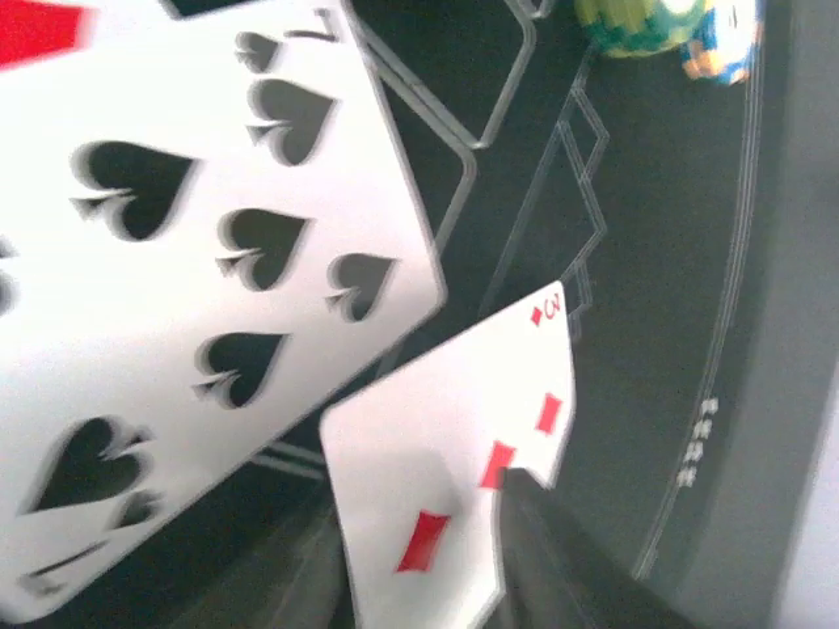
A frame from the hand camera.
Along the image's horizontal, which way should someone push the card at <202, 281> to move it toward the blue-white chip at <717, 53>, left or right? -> Right.
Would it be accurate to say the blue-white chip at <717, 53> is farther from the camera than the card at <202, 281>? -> Yes.
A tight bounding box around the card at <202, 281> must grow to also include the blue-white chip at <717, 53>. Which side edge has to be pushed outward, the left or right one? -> Right.
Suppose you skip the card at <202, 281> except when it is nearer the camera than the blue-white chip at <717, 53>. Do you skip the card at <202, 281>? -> No.
